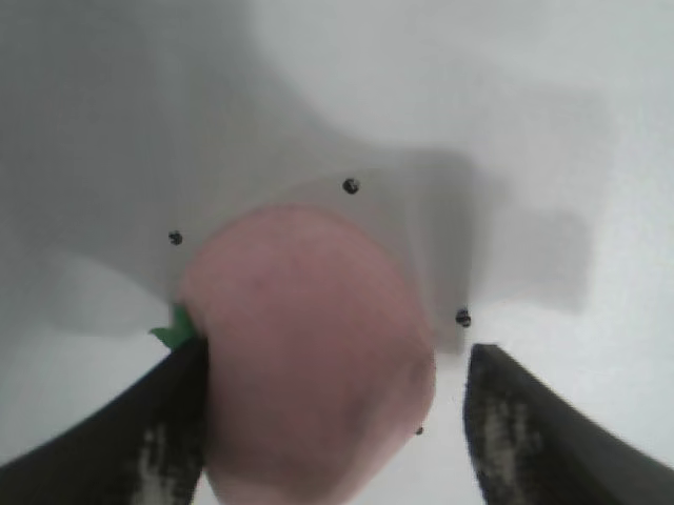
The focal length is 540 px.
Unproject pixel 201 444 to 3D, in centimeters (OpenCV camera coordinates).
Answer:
(-2.8, 4.2, 11.2)

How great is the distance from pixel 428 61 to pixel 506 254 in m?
0.049

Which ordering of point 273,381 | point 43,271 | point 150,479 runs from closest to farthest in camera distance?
1. point 150,479
2. point 273,381
3. point 43,271

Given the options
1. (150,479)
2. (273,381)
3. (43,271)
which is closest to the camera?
(150,479)

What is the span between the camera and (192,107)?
130mm

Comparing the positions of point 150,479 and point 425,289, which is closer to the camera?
point 150,479

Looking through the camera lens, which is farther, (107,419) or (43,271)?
(43,271)

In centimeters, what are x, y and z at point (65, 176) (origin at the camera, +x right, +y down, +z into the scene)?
(-6.9, -1.6, 13.8)

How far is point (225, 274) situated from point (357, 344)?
0.108 ft

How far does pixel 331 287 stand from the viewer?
11.4 centimetres

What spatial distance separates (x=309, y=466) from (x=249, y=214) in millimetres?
60

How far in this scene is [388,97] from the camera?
12.5 centimetres

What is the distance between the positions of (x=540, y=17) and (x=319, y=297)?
0.077 metres

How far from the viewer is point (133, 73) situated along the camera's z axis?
0.129 m

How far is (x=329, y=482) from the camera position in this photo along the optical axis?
10.9cm

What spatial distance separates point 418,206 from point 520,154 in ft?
0.086

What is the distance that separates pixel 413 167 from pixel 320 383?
0.179 ft

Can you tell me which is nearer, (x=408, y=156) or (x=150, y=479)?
(x=150, y=479)

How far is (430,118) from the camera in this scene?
0.126 m

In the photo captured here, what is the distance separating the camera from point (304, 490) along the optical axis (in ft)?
0.357

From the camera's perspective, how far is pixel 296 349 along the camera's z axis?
0.110m

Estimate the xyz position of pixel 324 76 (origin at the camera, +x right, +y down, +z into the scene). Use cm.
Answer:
(-0.4, -3.8, 12.6)

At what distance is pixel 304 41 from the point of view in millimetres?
124
